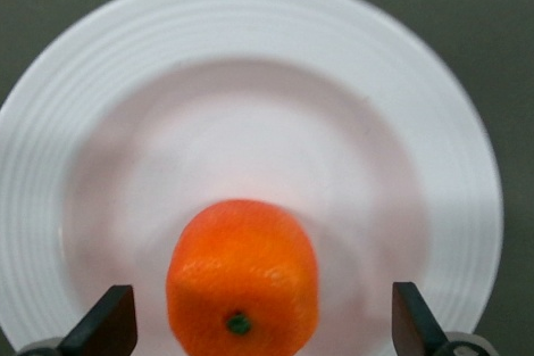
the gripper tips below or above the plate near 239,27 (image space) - Below.
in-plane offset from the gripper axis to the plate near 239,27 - 1.1 cm left, 10.7 cm up.
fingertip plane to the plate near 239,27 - 1.8 cm.
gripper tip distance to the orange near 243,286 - 1.7 cm.
